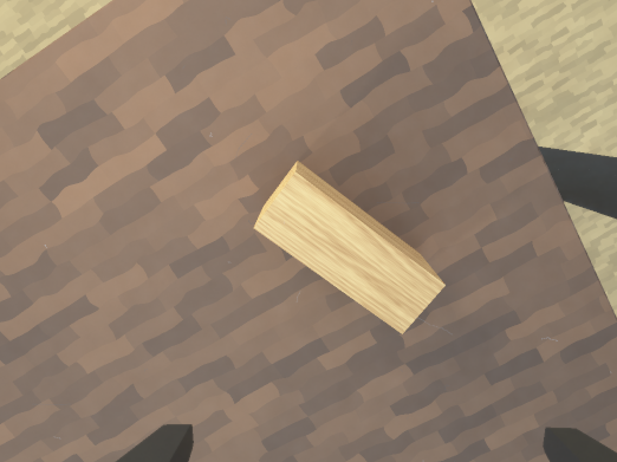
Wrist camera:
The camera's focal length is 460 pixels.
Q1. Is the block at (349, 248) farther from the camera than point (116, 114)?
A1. Nope

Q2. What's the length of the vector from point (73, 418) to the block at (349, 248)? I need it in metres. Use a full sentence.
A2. The distance separating point (73, 418) and the block at (349, 248) is roughly 0.311m.

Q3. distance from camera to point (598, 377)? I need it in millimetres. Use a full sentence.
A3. Point (598, 377) is at a depth of 412mm.

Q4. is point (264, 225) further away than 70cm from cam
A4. Nope

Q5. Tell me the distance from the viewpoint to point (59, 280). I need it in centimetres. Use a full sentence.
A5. From the lens, point (59, 280) is about 38.7cm away.

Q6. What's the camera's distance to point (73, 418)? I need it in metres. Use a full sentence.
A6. The camera is separated from point (73, 418) by 0.419m.

